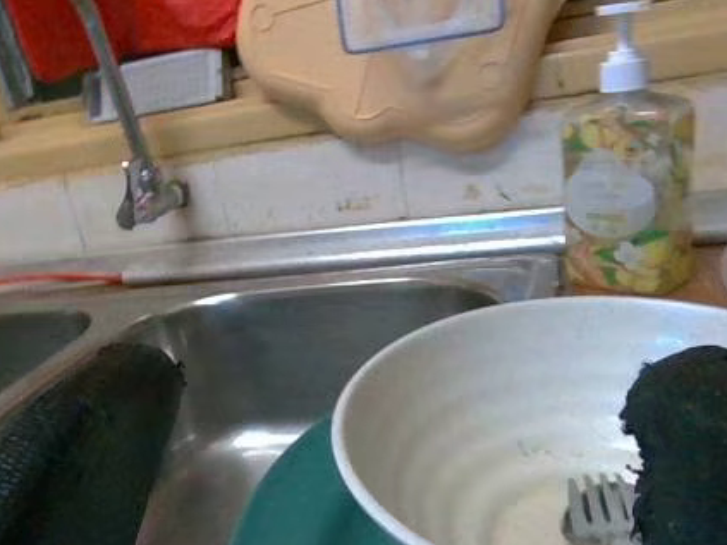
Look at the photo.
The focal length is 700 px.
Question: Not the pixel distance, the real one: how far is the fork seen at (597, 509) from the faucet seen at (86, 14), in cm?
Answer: 59.1 cm

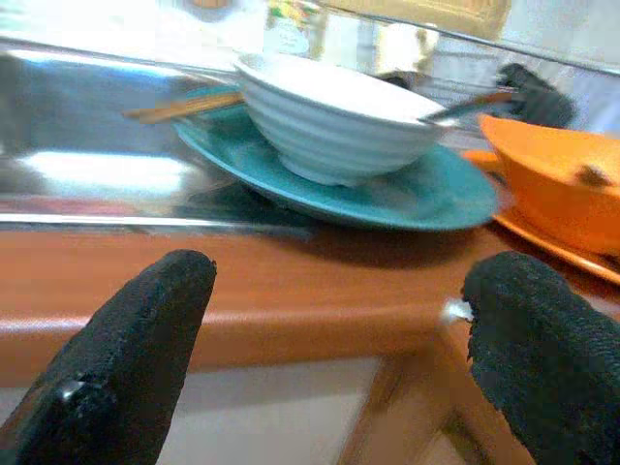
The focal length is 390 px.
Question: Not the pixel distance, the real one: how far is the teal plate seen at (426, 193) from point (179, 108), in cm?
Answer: 18.2 cm

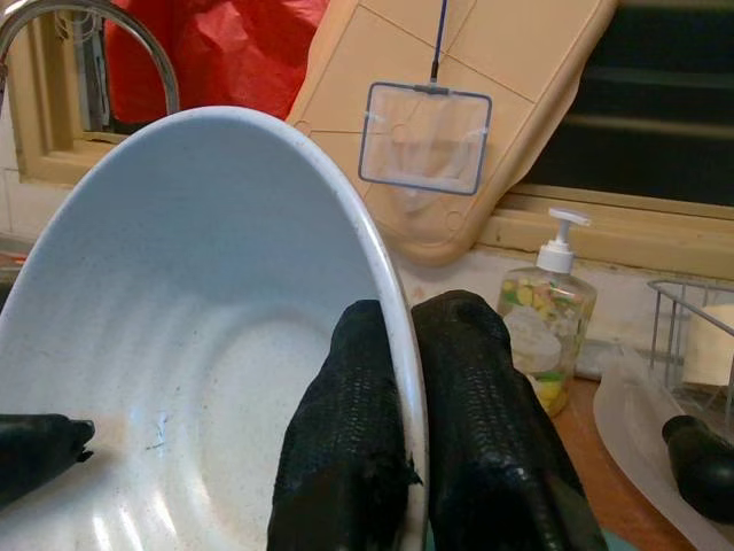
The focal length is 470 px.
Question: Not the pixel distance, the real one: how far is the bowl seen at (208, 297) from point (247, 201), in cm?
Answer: 4.6 cm

